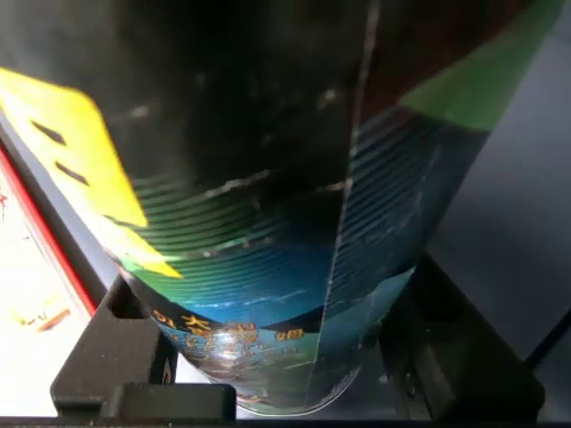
Give me the depth of the spot at (538,358). Measure in cm.

18.2

Any idea how far the spot at (533,319) is from the spot at (538,358) (cm)?

1.7

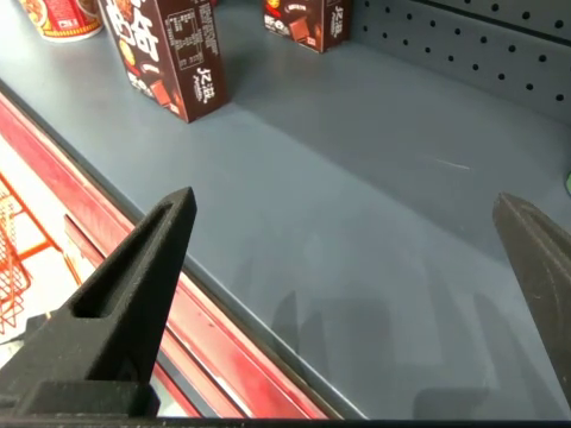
Give me the depth of the spot at (213,131). Measure in cm.

33.9

Any idea how far the spot at (451,131) is from the spot at (213,131) (cm)?

20.2

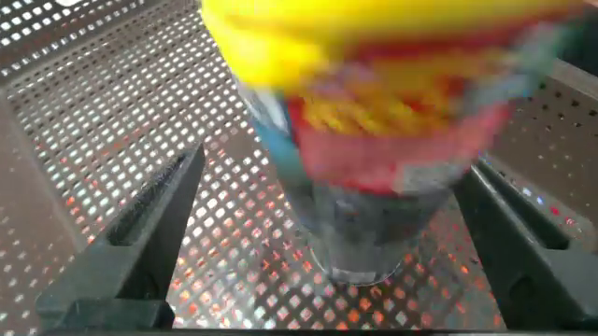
Give me the depth of the spot at (111,31). Measure in cm.

32.6

Any idea how far the spot at (204,228) is from the spot at (68,65) (cm)?

23.3

